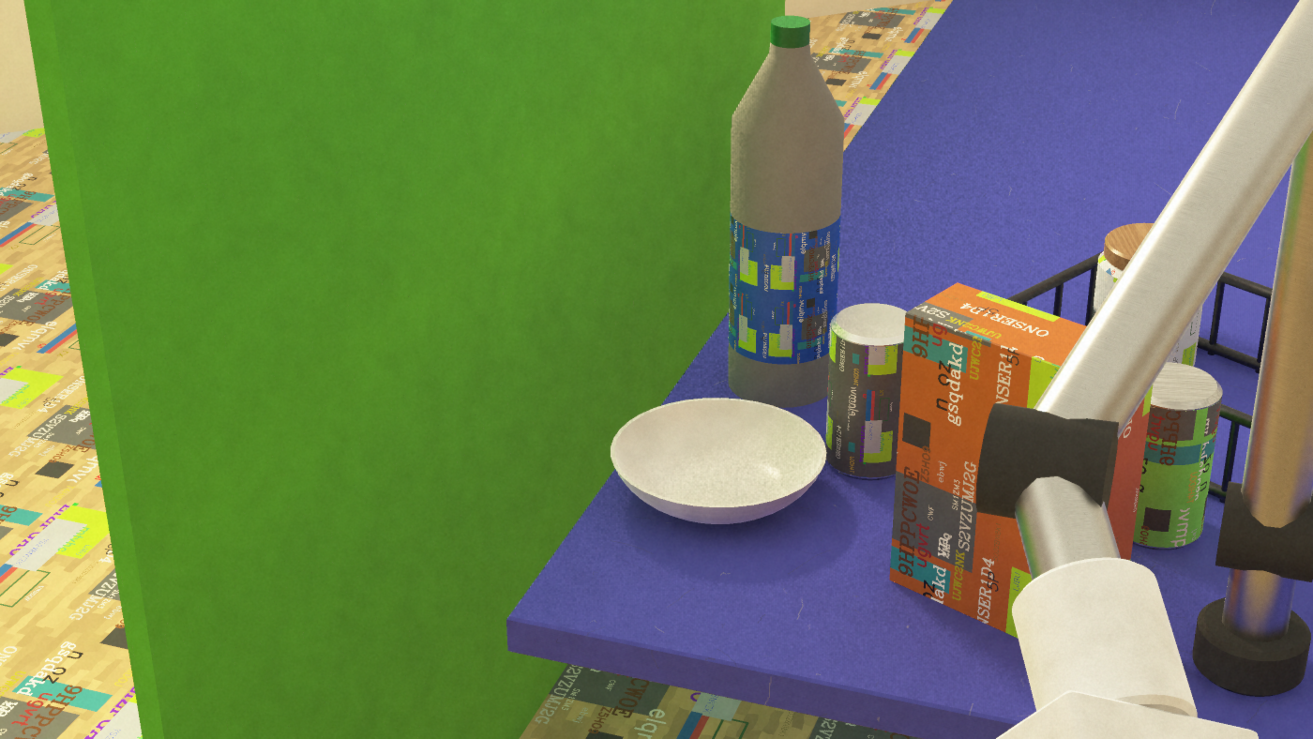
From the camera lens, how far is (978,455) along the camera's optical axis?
1.296 m

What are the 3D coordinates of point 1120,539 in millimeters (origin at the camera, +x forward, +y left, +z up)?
(1295, -303, -111)

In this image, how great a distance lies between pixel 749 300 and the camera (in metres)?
1.579

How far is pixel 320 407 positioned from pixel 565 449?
0.629m

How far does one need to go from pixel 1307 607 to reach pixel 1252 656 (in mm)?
126

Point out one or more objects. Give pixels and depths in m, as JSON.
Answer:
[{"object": "can", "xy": [865, 390], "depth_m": 1.472}, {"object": "bottle", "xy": [784, 225], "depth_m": 1.537}]

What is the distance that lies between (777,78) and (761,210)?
103mm

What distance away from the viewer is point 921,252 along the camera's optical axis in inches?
73.88

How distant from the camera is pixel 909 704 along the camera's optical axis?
127.5cm

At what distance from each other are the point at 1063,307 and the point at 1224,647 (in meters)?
0.557

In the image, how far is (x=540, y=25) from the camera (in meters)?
2.011

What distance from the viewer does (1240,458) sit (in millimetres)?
1539

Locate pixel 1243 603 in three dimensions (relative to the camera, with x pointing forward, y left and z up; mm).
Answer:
(1261, -373, -149)

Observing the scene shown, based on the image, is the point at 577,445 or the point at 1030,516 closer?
the point at 1030,516

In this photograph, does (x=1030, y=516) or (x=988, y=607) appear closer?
(x=1030, y=516)

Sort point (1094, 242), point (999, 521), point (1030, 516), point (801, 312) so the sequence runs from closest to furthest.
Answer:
point (1030, 516), point (999, 521), point (801, 312), point (1094, 242)

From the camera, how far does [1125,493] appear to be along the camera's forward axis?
1279 mm

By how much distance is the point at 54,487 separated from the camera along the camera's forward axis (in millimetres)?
2775
